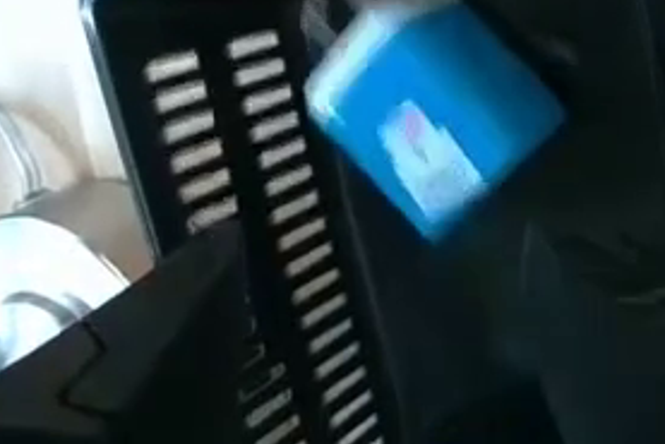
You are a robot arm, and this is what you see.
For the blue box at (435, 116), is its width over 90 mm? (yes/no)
No.
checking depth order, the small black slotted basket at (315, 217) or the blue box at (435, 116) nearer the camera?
The blue box.
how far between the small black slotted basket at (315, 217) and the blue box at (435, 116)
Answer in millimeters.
60 mm.
